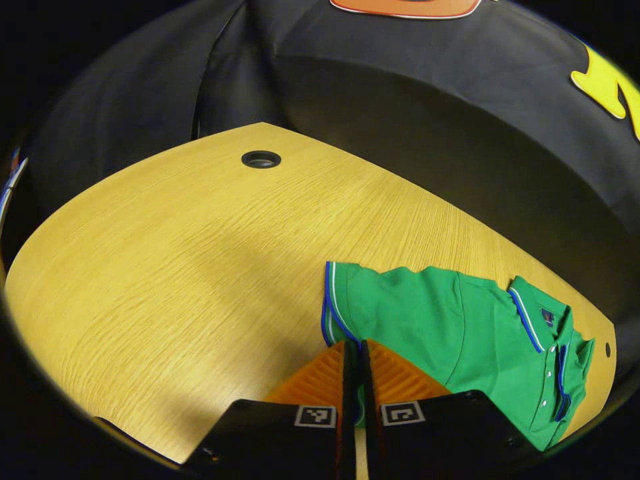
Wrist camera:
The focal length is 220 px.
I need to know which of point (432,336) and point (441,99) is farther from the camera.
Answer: Point (441,99)
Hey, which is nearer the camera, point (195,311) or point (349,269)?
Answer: Point (195,311)
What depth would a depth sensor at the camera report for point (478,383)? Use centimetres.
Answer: 8.9 cm
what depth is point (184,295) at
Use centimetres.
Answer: 11.9 cm
